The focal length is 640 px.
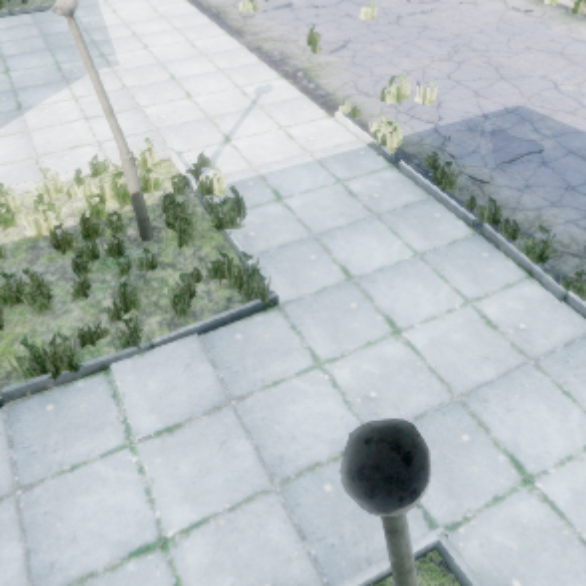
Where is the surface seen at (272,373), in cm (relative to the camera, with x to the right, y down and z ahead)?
(-21, 76, 692)

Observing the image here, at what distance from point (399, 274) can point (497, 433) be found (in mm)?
2361

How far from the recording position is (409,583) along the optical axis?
2.91 meters

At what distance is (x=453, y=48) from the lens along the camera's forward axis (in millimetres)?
13700

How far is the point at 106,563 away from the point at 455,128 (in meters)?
8.46

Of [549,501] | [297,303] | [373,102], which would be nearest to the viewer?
[549,501]

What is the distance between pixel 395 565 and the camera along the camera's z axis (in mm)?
2796

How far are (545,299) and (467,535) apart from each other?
315cm

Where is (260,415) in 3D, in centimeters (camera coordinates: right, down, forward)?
(-31, 111, 655)

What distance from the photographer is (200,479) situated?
239 inches

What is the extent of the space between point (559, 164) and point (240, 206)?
204 inches

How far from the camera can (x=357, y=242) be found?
8.52 metres

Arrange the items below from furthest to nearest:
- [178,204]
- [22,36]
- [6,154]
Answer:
1. [22,36]
2. [6,154]
3. [178,204]

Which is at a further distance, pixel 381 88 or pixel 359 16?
pixel 359 16

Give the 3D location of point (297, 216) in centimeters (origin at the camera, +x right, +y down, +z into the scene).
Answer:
(8, -114, 897)

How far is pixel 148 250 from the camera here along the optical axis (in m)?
7.93

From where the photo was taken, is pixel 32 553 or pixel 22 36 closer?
pixel 32 553

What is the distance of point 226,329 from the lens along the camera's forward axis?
7.38 meters

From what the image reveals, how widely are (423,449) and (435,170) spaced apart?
7.66 m

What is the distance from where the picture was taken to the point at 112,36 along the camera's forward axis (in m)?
14.5

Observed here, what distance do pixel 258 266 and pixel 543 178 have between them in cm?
475

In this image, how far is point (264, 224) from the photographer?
29.0ft

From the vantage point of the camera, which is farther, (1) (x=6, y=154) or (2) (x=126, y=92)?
(2) (x=126, y=92)
